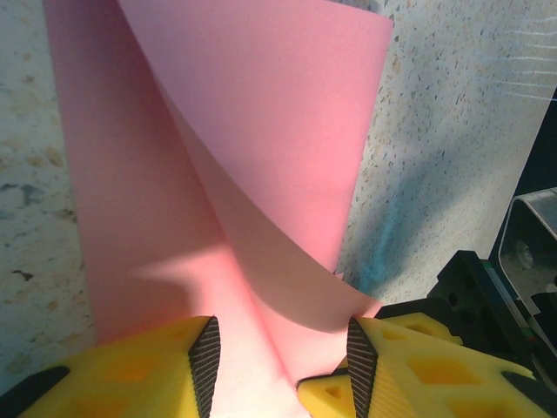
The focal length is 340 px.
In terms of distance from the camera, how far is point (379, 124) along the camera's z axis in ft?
0.448

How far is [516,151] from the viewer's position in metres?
0.400

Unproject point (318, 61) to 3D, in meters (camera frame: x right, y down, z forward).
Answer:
(0.011, -0.042, 0.097)

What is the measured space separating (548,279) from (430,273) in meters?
0.184

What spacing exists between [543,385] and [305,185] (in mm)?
75

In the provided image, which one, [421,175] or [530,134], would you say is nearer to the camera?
[421,175]

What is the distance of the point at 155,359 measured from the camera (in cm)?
6.7

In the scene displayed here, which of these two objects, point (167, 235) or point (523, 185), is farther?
point (523, 185)

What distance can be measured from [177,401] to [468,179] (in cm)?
28.3

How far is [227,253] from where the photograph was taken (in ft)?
0.316

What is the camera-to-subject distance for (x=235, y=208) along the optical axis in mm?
90

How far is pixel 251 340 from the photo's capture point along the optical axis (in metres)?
0.122

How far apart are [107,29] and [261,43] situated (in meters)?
0.036

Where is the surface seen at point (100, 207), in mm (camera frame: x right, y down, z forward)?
(-35, 0, 66)

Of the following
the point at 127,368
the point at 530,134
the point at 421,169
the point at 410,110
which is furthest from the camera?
the point at 530,134

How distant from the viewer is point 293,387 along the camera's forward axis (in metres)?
0.147

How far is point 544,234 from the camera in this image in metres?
0.105

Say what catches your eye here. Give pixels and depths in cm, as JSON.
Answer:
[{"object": "paper", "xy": [262, 131], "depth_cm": 9.0}]
